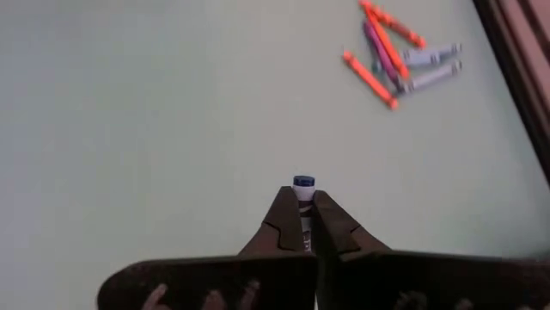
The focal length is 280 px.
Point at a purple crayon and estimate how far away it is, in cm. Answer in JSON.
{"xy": [369, 30], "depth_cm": 31.3}
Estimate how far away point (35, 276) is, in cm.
23.2
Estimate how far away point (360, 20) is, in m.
0.324
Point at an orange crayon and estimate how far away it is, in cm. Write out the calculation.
Pixel: (350, 59)
Endpoints: (344, 53), (396, 107)
Span in the image = √((396 − 344)² + (107 − 53)²) = 75 px
Physical span ≈ 8.2 cm
Depth = focal length × physical span ÷ span in the image = 280 × 8.2 ÷ 75 = 30.6 cm
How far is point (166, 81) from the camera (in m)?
0.286
